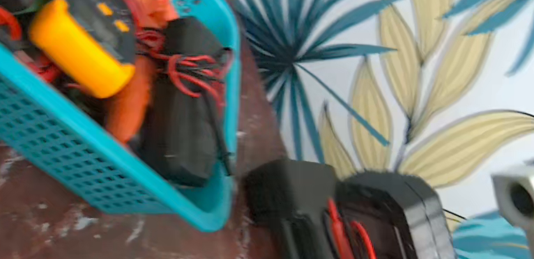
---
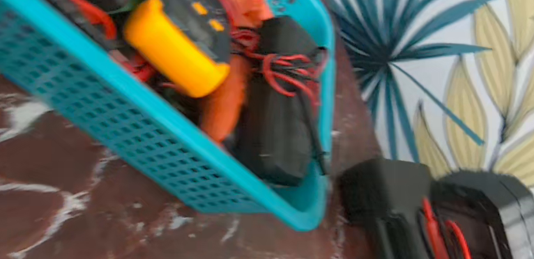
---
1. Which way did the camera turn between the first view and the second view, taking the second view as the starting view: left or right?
right
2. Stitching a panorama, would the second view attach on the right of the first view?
no
